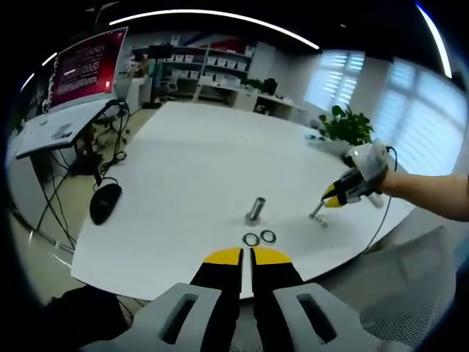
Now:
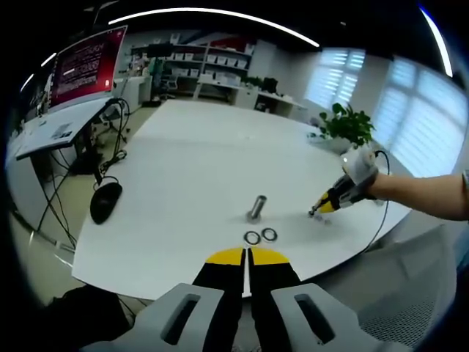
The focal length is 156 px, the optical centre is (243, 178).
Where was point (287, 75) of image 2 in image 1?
[287, 78]
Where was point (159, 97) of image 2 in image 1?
[159, 99]
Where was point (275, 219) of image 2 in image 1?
[274, 221]
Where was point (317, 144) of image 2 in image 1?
[316, 146]
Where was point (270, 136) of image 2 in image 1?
[270, 138]
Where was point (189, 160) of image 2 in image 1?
[188, 162]
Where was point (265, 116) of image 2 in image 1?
[265, 118]
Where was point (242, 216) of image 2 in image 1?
[241, 218]
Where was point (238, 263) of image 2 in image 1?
[236, 263]
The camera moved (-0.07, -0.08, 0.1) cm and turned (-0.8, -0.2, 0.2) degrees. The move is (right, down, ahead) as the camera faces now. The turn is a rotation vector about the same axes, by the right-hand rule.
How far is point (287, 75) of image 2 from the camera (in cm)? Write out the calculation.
Same point in image 1: (287, 78)
Lens distortion: too large to triangulate
Depth ≈ 453.1 cm
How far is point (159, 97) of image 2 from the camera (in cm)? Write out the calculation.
Same point in image 1: (159, 99)
Lens distortion: too large to triangulate
Depth ≈ 337.2 cm
